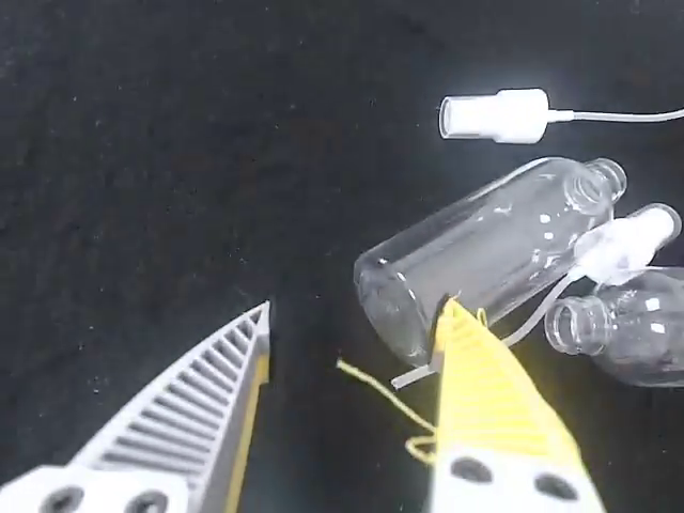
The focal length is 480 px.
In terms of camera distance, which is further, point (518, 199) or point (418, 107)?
point (418, 107)

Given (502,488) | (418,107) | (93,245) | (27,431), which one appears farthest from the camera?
(418,107)

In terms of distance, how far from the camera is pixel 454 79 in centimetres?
23.5

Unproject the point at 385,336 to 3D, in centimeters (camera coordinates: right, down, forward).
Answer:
(2.0, 3.0, 16.9)

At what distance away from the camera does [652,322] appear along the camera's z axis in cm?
15.4

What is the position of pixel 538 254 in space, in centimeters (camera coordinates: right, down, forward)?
(7.1, 0.2, 16.4)

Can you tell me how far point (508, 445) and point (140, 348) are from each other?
0.122 m

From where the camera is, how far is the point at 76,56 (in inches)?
8.21

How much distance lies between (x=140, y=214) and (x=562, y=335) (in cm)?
15.5

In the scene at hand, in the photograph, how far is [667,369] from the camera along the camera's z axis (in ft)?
0.500

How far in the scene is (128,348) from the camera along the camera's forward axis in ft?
0.529

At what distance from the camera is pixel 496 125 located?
0.206m

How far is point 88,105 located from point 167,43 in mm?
47

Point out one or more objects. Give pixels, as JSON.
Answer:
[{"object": "short yellow thread", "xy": [374, 386]}]

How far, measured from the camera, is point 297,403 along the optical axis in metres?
0.161

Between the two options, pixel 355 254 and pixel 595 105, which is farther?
pixel 595 105

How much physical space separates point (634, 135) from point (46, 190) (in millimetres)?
261

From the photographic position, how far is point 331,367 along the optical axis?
168 millimetres
